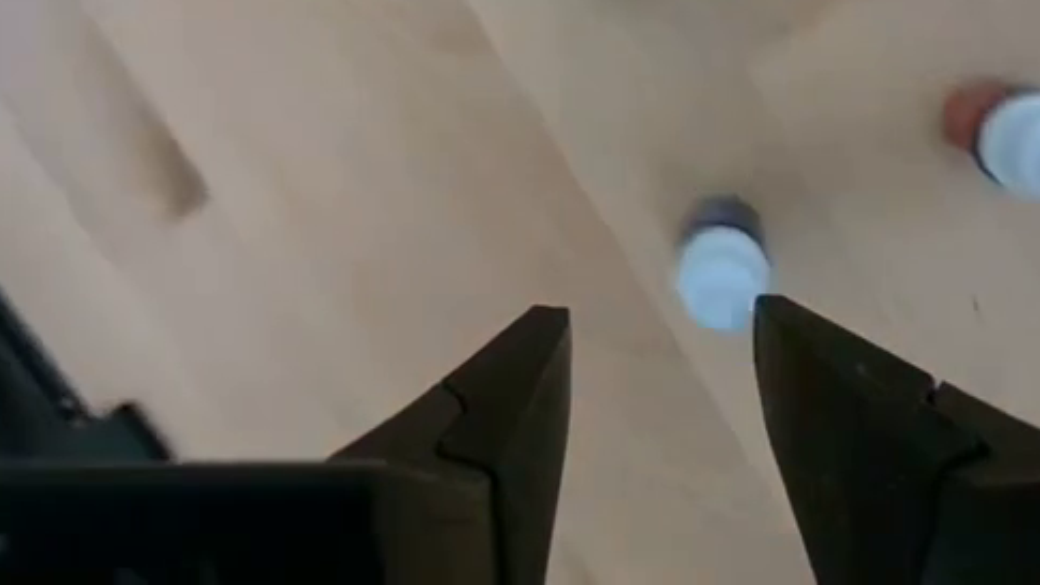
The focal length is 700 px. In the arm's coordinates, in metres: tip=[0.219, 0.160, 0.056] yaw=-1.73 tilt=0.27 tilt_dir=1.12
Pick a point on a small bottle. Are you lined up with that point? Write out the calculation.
Small bottle: at (725, 264)
Spot straight below the gripper: (695, 237)
Gap right in the picture ~ 0.007 m
Gap up in the picture ~ -0.005 m
Picture right, in the arm's axes = (cos(yaw), sin(yaw)) = (cos(-1.73), sin(-1.73)) = (-0.159, -0.987)
Picture up, in the arm's axes = (-sin(yaw), cos(yaw)) = (0.987, -0.159)
Move = gap right * picture right + gap up * picture up = 0.007 * (-0.159, -0.987) + (-0.005) * (0.987, -0.159) = (-0.006, -0.006) m
New position = tip + move = (0.219, 0.160) + (-0.006, -0.006) = (0.213, 0.154) m
Length of the move = sqrt((-0.006)**2 + (-0.006)**2) = 0.008 m
Lined up (within 0.02 m)? 0.008 < 0.02, so yes
